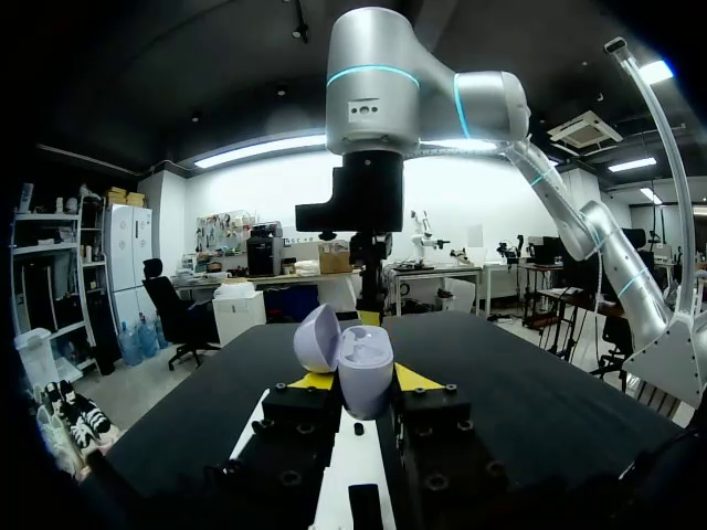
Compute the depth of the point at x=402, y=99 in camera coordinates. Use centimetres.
about 16.3 cm
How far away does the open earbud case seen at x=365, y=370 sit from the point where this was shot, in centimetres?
about 9.3 cm
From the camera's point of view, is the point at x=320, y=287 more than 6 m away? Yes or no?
no
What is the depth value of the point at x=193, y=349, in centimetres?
about 173.9 cm
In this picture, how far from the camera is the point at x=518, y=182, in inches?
about 121.6 in
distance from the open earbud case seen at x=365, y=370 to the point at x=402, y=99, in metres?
about 0.213 m
